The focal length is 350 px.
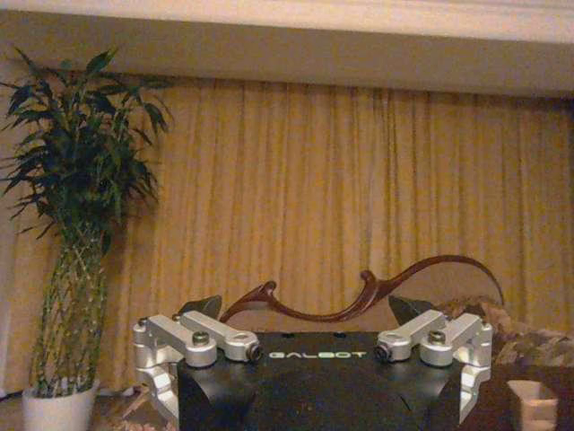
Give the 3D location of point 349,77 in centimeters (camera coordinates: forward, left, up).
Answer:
(251.0, -43.4, 101.3)

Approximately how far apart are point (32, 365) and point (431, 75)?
9.547 ft

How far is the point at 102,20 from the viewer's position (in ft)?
6.232

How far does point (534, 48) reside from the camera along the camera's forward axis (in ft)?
6.603

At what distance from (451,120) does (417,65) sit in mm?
675

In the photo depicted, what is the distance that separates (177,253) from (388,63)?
75.94 inches

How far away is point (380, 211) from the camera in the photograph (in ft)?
8.566

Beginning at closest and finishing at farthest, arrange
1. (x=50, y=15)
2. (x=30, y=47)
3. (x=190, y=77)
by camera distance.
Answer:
(x=50, y=15) → (x=30, y=47) → (x=190, y=77)

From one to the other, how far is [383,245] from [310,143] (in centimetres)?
92.9

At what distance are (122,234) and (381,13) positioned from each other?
2.175m

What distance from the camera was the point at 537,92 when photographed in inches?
103.55

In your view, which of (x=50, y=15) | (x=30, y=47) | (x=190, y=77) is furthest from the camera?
(x=190, y=77)

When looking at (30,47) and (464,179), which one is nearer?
(30,47)

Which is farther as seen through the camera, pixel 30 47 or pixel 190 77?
pixel 190 77

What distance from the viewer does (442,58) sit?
2164 mm

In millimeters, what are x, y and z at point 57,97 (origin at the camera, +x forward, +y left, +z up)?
(1836, 1209, 641)

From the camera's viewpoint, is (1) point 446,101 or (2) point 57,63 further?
(1) point 446,101

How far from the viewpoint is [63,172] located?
1738 millimetres

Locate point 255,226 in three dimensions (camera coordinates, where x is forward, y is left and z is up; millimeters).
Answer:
(2570, 241, -50)

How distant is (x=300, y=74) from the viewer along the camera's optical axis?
98.68 inches

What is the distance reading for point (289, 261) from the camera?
2.563m

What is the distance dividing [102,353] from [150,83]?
1801mm

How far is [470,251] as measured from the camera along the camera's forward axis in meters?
2.609
